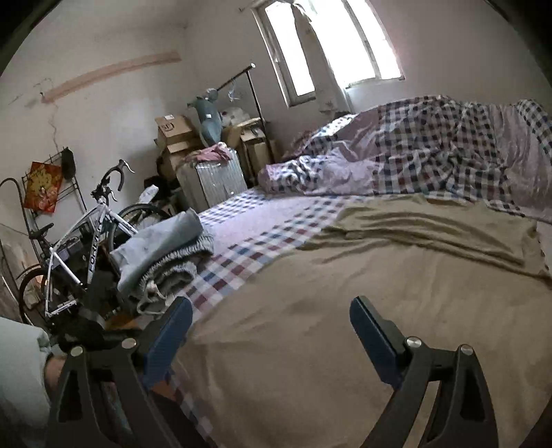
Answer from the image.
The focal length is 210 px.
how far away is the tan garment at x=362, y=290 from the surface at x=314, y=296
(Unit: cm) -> A straight line from the surface at x=314, y=296 to the tan garment at x=362, y=290 would be 6.8 centimeters long.
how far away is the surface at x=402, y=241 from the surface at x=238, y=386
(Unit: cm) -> A straight line from the surface at x=238, y=386 to the surface at x=402, y=241 would be 35.6 centimeters long.
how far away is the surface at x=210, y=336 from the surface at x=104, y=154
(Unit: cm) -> A straight line from the surface at x=104, y=154 to the surface at x=210, y=336 would be 200.3 centimeters long.
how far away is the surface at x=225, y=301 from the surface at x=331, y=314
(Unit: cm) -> A straight line from the surface at x=331, y=314 to the surface at x=225, y=301 would be 17.3 centimeters long.
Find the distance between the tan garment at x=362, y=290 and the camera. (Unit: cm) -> The estimated depth of the tan garment at x=362, y=290 from the camera is 26.9 centimeters.
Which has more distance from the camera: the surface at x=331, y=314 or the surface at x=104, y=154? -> Between the surface at x=104, y=154 and the surface at x=331, y=314, the greater distance from the camera belongs to the surface at x=104, y=154.
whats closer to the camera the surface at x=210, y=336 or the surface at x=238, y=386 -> Of the surface at x=210, y=336 and the surface at x=238, y=386, the shallower in depth is the surface at x=238, y=386.
